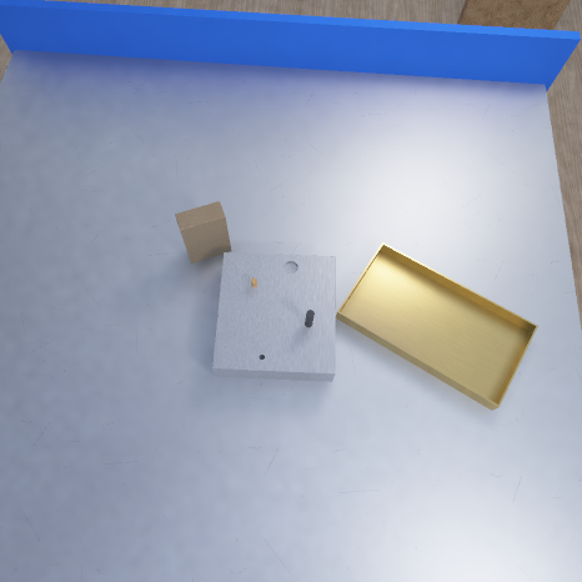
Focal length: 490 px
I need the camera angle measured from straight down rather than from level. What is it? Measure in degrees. 24°
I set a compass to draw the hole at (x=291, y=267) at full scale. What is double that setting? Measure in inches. 0.9 in
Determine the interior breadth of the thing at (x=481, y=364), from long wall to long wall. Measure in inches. 5.5 in
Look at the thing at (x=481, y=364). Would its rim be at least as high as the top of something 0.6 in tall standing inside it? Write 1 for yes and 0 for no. 1
